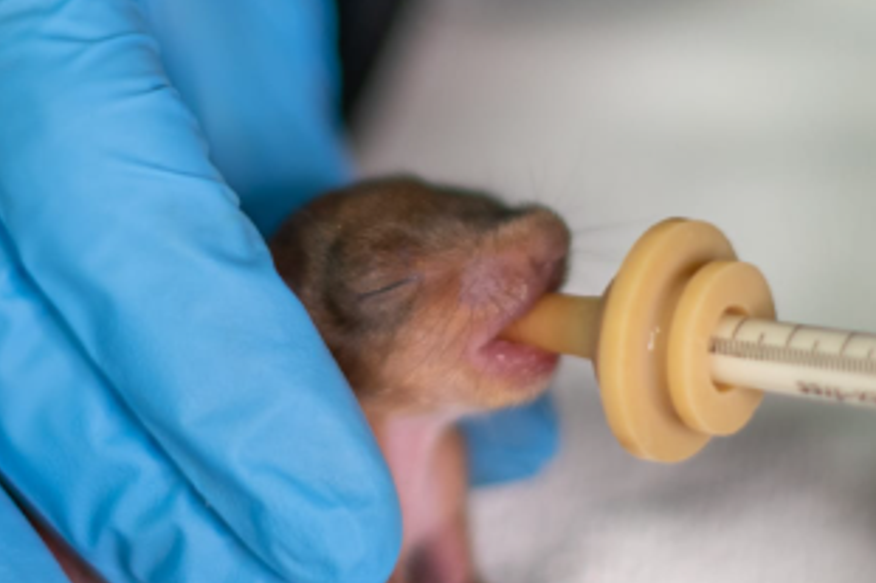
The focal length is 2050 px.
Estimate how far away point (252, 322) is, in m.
0.198
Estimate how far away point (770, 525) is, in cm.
23.0
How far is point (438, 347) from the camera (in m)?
0.217
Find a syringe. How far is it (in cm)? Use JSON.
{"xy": [736, 356], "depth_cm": 18.7}
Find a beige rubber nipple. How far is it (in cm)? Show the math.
Location: (660, 339)
Endpoints: (635, 454), (685, 221)
Apparent size = √((685 - 635)² + (454 - 221)²) = 238 px
Actual size ≈ 2.2 cm
Distance = focal length × actual size / apparent size = 2050 × 2.2 / 238 = 18.9 cm
